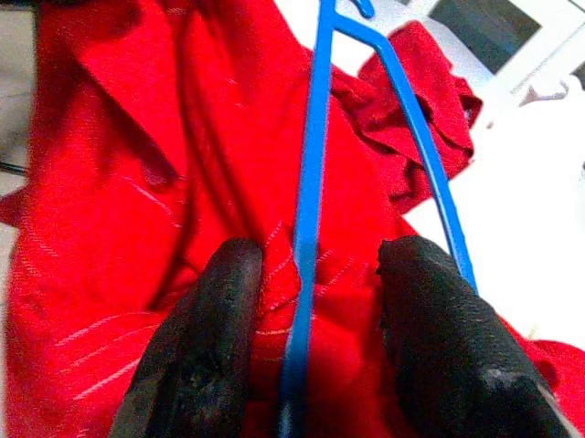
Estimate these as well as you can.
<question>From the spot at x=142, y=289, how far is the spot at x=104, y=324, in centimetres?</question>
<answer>Looks like 1.4 cm.</answer>
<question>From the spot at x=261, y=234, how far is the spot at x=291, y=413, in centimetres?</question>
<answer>Looks like 4.4 cm.</answer>
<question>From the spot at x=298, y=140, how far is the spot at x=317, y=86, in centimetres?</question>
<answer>Looks like 2.3 cm.</answer>
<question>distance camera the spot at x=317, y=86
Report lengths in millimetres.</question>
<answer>126 mm or so.</answer>
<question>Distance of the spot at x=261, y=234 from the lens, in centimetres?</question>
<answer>It's roughly 10.0 cm from the lens.</answer>
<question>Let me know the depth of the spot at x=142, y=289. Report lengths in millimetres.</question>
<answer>Around 99 mm.</answer>
